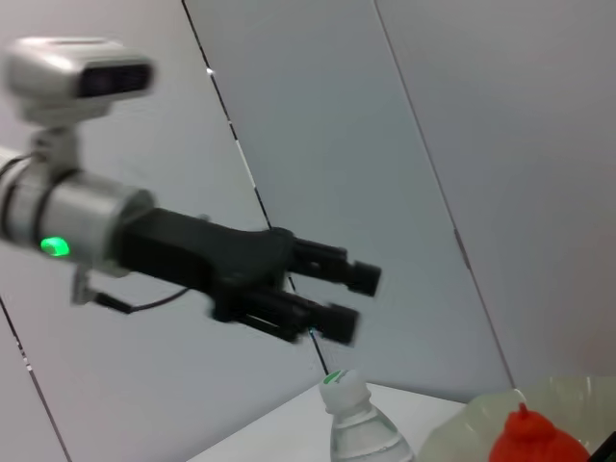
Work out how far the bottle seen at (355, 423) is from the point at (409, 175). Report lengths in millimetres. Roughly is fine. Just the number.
335

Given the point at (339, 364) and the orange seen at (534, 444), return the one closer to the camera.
orange seen at (534, 444)

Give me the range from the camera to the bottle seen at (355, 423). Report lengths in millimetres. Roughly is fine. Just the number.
400

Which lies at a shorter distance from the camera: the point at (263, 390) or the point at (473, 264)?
point at (473, 264)

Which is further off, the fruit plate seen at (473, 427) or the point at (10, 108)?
point at (10, 108)

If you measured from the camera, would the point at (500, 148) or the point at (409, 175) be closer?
point at (500, 148)

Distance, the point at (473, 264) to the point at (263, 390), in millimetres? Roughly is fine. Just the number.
471

